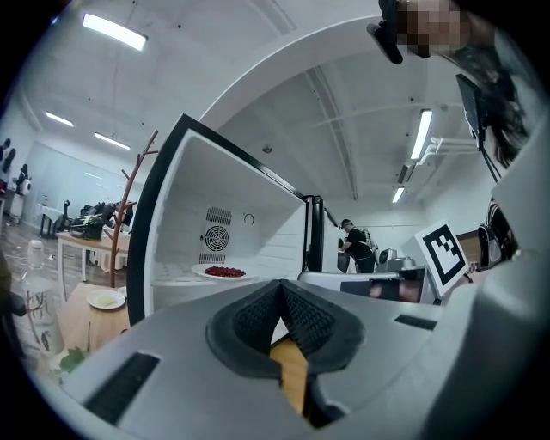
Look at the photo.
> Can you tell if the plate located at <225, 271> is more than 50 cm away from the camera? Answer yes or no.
no
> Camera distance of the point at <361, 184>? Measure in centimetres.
~403.5 cm
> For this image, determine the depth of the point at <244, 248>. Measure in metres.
~0.466 m
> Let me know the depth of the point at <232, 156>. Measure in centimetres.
~21.7 cm
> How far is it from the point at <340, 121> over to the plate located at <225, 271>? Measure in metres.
~3.065 m
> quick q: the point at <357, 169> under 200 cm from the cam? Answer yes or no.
no
